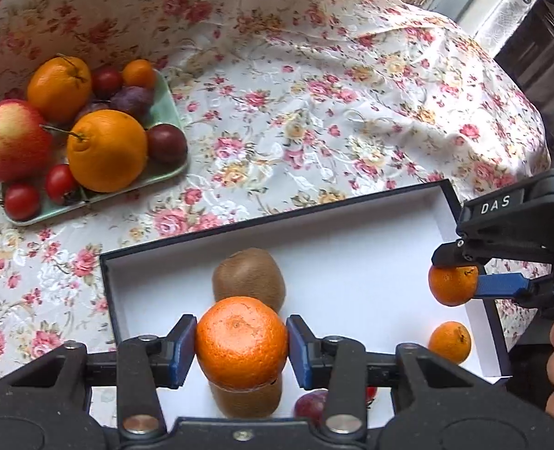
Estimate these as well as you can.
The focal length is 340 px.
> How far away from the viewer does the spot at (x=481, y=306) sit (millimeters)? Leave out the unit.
296
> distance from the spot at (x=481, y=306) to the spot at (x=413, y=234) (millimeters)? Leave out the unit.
104
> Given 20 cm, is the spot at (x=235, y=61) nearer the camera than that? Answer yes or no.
No
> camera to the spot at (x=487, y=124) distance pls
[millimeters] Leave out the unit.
364
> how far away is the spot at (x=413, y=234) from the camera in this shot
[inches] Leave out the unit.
12.9
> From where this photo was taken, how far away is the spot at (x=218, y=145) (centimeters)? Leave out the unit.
31.9
